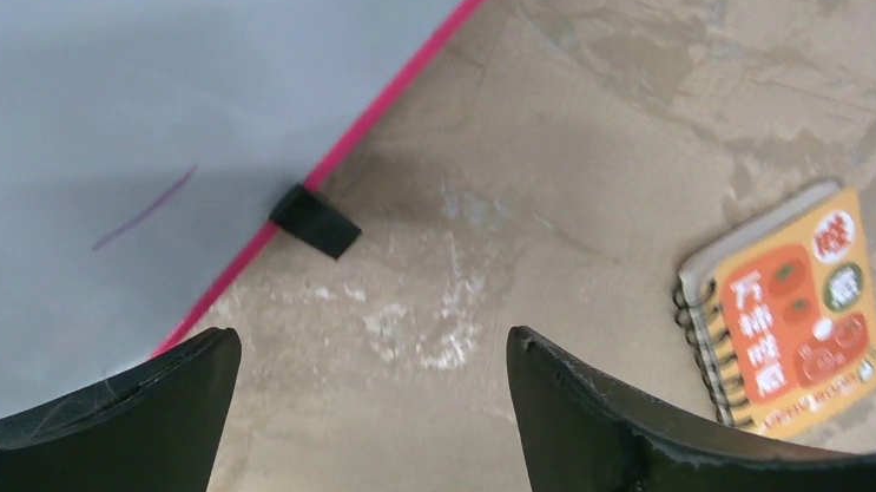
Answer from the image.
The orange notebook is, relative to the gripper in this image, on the right.
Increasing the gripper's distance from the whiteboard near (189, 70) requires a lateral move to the right.
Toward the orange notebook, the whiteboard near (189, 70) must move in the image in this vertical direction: down.
